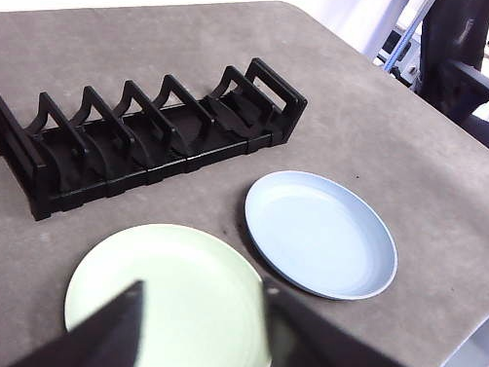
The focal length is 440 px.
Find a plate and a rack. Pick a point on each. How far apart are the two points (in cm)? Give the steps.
Plate: pixel (203, 354), depth ≈ 41.1 cm
Rack: pixel (73, 164), depth ≈ 49.5 cm
Difference across the image ≈ 23.5 cm
Depth difference = 49.5 − 41.1 = 8.4 cm
Distance = √(difference across the image² + depth difference²) = √(23.5² + 8.4²) = 25.0 cm
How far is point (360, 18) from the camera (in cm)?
140.3
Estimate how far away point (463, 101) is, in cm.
132.6
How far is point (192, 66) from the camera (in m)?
0.765
